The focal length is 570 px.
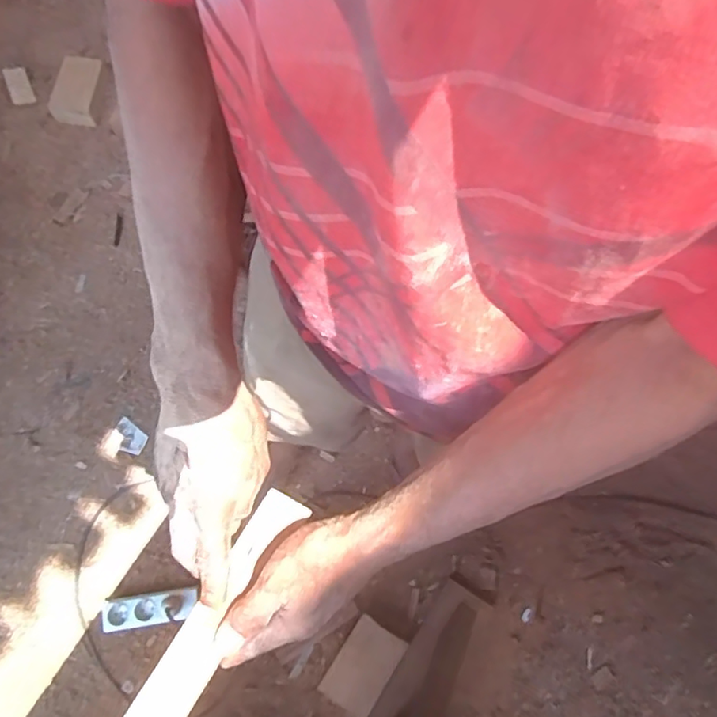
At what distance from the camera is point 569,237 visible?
0.25 m

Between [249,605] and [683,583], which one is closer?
[249,605]

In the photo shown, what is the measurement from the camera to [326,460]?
1.25 metres

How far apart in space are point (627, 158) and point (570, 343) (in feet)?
0.57

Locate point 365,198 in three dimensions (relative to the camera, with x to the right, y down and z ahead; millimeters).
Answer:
(4, -80, 291)

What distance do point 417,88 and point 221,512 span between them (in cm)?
28.3

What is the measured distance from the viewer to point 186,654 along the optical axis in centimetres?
39.8

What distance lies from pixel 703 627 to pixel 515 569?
0.43 metres

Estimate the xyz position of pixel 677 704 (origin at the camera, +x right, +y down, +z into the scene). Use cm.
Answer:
(63.0, 68.4, 108.2)

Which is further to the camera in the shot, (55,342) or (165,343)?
(55,342)

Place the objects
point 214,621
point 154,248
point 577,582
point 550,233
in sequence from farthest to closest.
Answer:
point 577,582
point 214,621
point 154,248
point 550,233

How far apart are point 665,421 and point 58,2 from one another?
1.99 meters

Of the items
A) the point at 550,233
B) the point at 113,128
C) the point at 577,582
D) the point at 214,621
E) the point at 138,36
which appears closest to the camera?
the point at 550,233

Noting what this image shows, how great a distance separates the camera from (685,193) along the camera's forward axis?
0.670 feet

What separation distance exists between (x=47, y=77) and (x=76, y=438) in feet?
3.35

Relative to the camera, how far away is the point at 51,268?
1422mm

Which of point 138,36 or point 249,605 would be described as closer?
point 138,36

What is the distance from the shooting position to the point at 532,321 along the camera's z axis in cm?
34.5

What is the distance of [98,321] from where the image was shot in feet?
4.49

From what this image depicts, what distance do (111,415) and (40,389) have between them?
174 mm

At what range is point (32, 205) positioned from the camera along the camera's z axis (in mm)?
1489

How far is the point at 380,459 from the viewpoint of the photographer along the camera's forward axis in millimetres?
1228

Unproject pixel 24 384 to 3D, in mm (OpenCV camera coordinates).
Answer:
(-754, 60, 1306)
